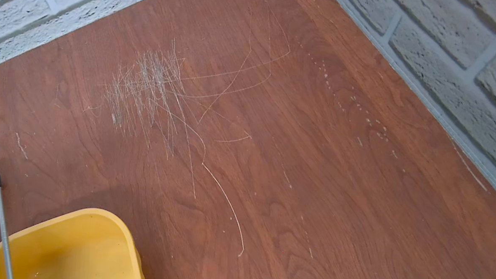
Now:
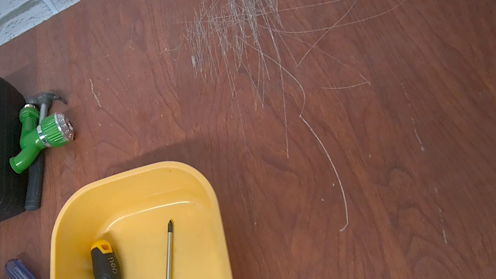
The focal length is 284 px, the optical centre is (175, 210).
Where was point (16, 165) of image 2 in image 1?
out of view
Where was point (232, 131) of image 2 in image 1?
[149, 178]
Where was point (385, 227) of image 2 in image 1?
[270, 250]
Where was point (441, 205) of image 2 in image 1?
[307, 228]
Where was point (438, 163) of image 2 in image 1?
[302, 197]
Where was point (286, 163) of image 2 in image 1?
[194, 203]
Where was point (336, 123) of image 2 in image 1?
[230, 169]
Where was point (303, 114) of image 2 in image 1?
[204, 162]
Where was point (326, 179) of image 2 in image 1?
[225, 214]
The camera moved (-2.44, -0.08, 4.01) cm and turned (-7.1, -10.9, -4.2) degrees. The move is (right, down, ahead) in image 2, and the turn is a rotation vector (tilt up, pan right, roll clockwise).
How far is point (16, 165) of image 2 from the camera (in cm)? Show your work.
Same point in image 1: out of view, so can't triangulate
Depth by eye ~ 36.0 cm
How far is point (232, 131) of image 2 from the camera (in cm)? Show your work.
Same point in image 1: (149, 178)
Lens distortion: small, but non-square pixels can throw off triangulation
Depth by eye ~ 31.6 cm
